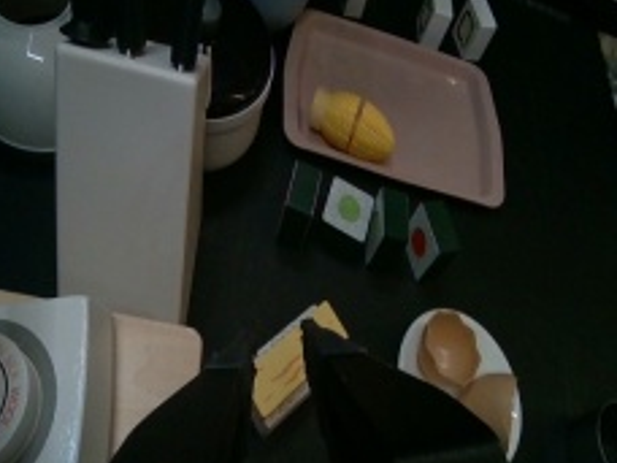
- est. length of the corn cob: 7 cm
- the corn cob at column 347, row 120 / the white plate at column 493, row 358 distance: 18 cm
